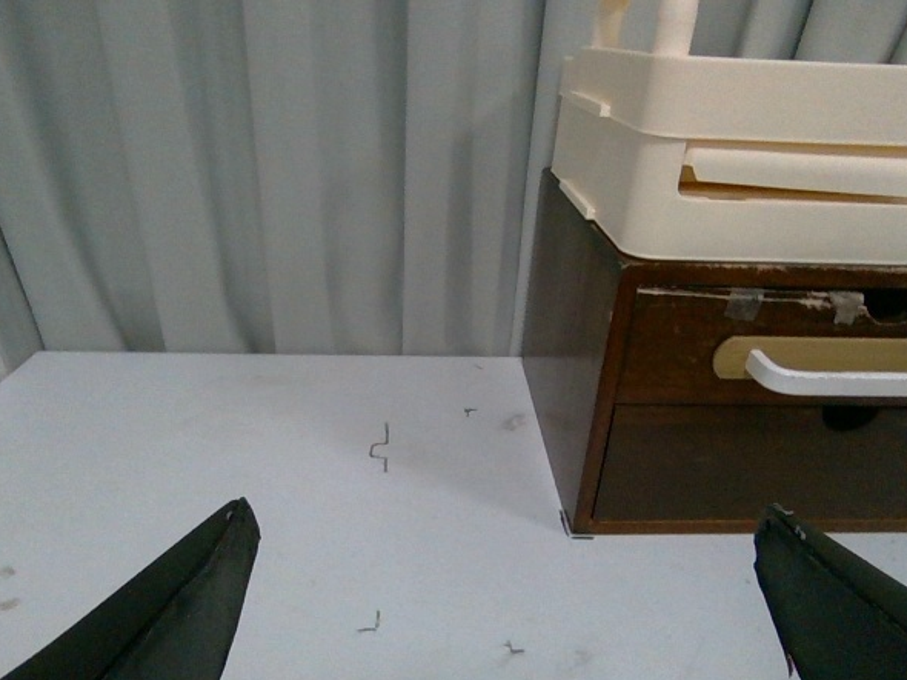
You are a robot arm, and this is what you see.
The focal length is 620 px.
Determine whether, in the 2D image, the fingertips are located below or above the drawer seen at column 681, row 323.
below
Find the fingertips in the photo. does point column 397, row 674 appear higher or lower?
lower
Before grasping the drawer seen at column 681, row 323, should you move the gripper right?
yes
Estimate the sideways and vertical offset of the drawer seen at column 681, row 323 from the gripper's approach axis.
right 13.9 centimeters, down 8.7 centimeters
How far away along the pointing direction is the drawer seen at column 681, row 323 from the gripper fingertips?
25.9 centimeters
